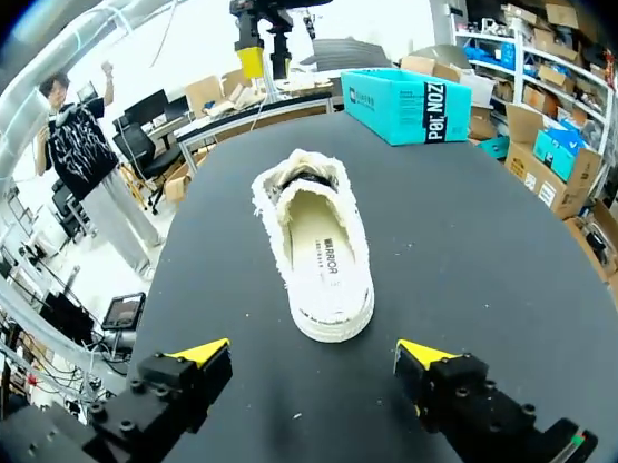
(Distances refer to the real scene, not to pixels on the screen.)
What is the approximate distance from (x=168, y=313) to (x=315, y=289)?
0.626 feet

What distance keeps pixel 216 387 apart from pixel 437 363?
0.089 metres

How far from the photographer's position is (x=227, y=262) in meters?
0.287

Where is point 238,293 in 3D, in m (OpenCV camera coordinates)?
(-0.079, 0.068, 0.247)

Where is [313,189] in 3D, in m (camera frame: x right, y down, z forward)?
(0.004, -0.035, 0.194)

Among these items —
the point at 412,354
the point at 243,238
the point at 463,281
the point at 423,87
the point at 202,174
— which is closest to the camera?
the point at 412,354

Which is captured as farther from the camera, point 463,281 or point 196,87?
point 196,87

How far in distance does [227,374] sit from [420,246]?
0.238m

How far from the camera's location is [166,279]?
284 mm

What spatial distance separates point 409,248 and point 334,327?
0.443ft

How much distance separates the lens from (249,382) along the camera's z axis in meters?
0.170

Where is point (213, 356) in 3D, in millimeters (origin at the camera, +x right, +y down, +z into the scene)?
(-40, 50, 80)

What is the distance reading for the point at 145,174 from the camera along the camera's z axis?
1.967 meters

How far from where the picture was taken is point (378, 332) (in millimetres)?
187

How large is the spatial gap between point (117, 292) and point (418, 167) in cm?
209.7

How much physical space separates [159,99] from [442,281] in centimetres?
341.8

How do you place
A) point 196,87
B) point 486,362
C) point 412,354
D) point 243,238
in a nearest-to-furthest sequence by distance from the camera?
point 412,354 → point 486,362 → point 243,238 → point 196,87

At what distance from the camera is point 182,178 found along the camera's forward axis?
1.698m

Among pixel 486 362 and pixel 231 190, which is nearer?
pixel 486 362

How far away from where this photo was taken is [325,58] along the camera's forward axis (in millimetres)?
2408

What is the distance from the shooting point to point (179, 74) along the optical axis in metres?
2.250

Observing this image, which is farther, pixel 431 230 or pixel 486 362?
pixel 431 230

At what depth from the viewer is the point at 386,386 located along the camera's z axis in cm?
14.9
